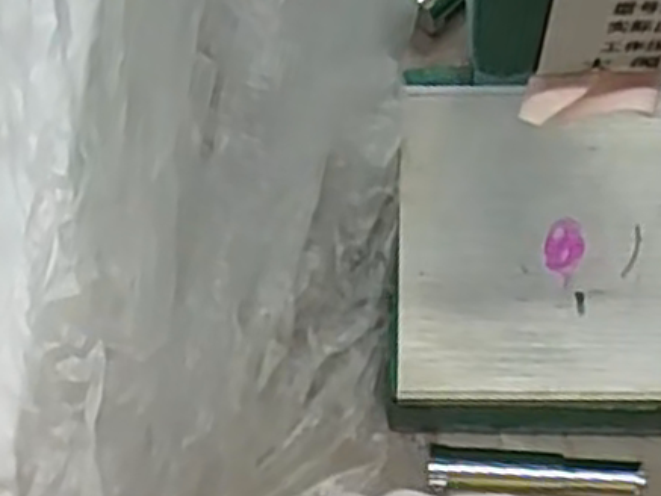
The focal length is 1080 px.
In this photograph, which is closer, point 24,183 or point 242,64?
point 24,183

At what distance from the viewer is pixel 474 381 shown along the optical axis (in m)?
0.356

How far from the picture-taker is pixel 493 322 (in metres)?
0.364

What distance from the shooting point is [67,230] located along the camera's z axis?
23.6 centimetres

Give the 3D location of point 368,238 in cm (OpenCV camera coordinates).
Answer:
(1.4, -0.3, 38.9)

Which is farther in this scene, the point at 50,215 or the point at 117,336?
the point at 117,336

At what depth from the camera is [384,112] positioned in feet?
1.265

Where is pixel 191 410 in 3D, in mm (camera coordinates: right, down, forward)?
(-40, 48, 315)

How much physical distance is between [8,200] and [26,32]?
39 millimetres

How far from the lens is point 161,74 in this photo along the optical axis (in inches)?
11.67

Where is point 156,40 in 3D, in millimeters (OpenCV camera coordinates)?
(-47, -56, 297)

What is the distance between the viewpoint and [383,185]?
15.18 inches

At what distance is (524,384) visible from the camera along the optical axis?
13.96 inches

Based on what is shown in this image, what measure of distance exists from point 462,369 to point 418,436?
5.1 cm

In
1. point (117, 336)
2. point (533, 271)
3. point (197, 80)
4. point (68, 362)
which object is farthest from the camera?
point (533, 271)

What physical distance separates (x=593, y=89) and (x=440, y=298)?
6.96 inches

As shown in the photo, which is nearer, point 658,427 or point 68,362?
point 68,362

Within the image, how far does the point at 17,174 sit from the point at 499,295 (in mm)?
181

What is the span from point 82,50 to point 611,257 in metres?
0.199

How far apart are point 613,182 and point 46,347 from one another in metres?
0.226

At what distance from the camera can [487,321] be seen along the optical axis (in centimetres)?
36.4

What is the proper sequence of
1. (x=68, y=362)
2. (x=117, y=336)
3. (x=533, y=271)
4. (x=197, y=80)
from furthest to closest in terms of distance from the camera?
(x=533, y=271) > (x=197, y=80) > (x=117, y=336) > (x=68, y=362)

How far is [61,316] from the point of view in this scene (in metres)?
0.232
